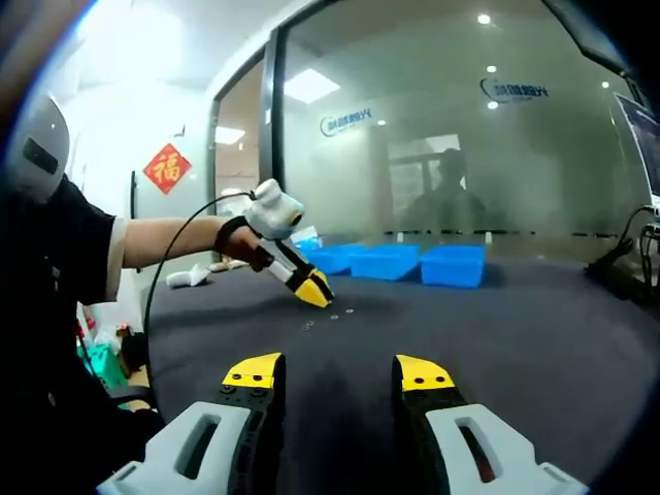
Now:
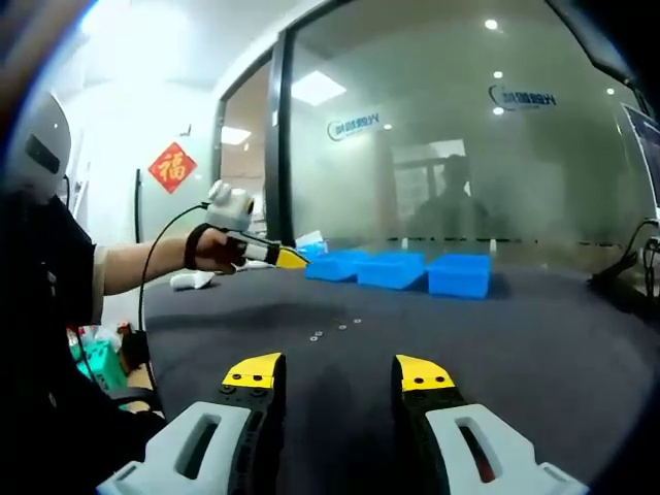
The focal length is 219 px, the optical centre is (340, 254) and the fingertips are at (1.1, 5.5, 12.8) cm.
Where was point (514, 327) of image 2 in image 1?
[509, 316]
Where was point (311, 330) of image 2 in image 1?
[304, 322]
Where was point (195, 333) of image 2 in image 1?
[193, 331]
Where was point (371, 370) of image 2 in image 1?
[369, 367]
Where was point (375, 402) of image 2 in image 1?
[373, 399]
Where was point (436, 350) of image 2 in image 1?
[436, 348]
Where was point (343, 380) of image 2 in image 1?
[341, 376]
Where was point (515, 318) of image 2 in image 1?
[510, 307]
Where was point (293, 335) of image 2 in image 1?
[290, 331]
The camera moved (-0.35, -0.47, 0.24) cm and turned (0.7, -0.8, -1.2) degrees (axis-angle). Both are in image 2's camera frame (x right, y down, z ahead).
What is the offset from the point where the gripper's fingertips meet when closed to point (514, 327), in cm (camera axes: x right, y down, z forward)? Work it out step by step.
In image 1: (509, 316)
Lens distortion: too large to triangulate
Depth by eye ≈ 20.5 cm
Right of the camera ≈ 22.4 cm
Down from the camera ≈ 9.5 cm
From the fingertips = (right, down, depth) − fingertips = (22.4, 9.5, 20.5) − (1.1, 5.5, 12.8) = (21.3, 4.0, 7.7) cm
Between the fingers? no
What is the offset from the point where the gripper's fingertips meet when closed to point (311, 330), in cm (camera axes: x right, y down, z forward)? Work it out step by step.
In image 1: (304, 322)
Lens distortion: small
With the camera's turn undone = (304, 322) rotated by (-0.7, 0.8, 1.2) degrees = (306, 324)
Parallax in y = 324 − 330 = -6 px, too small to triangulate
Depth by eye ≈ 27.5 cm
Right of the camera ≈ -3.8 cm
Down from the camera ≈ 10.1 cm
From the fingertips = (right, down, depth) − fingertips = (-3.8, 10.1, 27.5) − (1.1, 5.5, 12.8) = (-4.9, 4.6, 14.7) cm
Between the fingers? no
